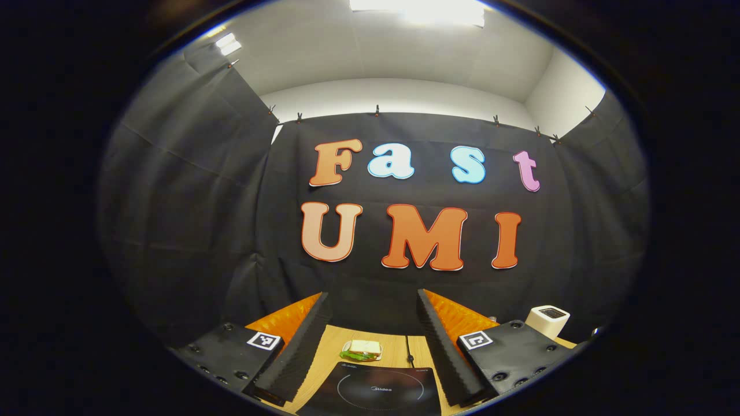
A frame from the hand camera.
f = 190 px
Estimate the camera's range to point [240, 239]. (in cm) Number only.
65
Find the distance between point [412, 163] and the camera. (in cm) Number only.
75
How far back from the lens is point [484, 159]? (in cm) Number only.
70
